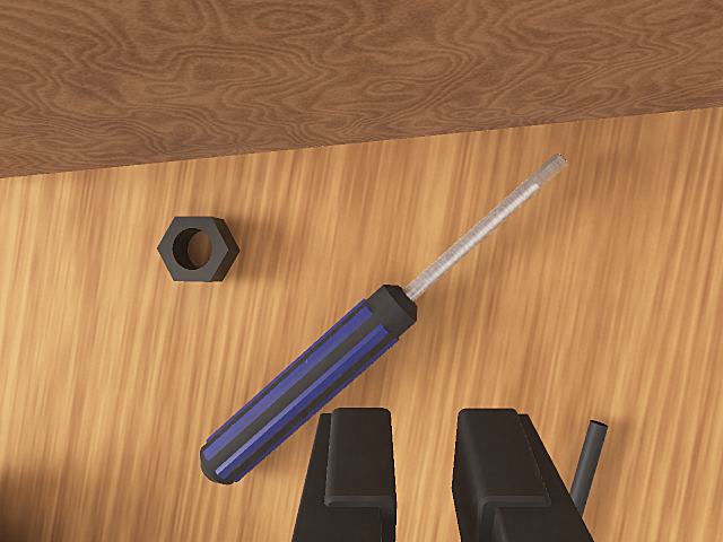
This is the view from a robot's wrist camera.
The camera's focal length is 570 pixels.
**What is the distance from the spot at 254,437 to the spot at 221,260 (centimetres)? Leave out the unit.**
5.1

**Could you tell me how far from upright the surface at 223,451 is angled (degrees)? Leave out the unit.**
83

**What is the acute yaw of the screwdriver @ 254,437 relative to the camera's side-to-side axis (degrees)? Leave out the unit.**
42

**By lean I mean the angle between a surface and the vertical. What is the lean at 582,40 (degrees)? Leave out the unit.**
0

